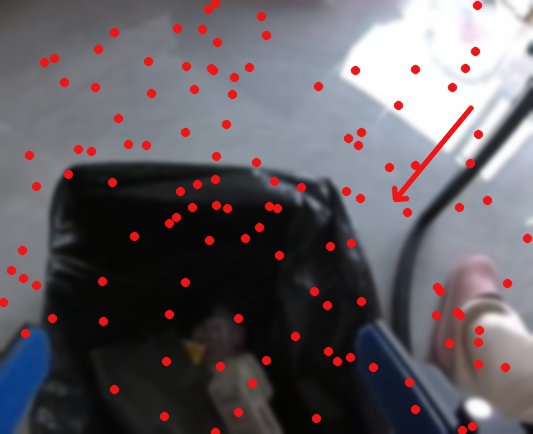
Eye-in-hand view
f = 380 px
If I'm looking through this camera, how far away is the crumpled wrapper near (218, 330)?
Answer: Approx. 470 millimetres.
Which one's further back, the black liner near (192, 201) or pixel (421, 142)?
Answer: Pixel (421, 142).
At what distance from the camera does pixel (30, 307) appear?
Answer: Approx. 470 millimetres.
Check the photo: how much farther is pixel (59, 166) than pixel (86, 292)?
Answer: Approx. 257 millimetres.
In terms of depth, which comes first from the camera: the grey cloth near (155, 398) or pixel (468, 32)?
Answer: The grey cloth near (155, 398).
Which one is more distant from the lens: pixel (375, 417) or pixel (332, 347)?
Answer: Pixel (332, 347).
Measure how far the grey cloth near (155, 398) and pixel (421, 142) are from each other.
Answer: Approx. 822 millimetres.
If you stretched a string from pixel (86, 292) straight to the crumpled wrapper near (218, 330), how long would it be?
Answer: Approx. 182 millimetres.
